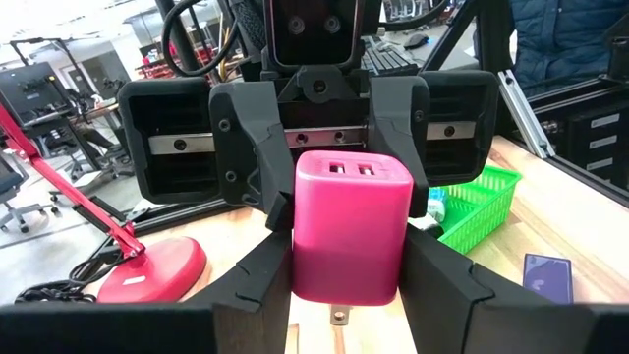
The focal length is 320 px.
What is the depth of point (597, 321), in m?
0.04
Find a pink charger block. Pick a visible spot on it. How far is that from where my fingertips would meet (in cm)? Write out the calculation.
Where the fingertips would meet: at (346, 235), depth: about 11.0 cm
Pink charger block: at (353, 234), depth: about 8.6 cm
Forward = object depth - fingertip depth = 8.6 - 11.0 = -2.4 cm
Right of the fingertips: about 0.0 cm
Down from the fingertips: about -0.4 cm
Distance = sqrt(forward^2 + right^2 + down^2) = sqrt((-2.4)^2 + 0.0^2 + (-0.4)^2) = 2.4 cm
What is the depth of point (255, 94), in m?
0.13
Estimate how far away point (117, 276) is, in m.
0.45
